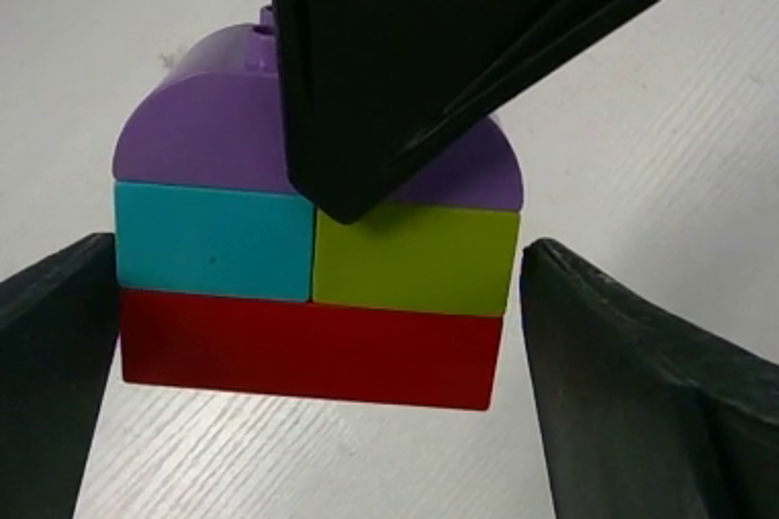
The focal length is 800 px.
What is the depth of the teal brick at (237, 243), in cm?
12.7
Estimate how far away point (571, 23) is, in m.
0.09
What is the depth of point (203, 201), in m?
0.12
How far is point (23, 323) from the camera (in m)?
0.10
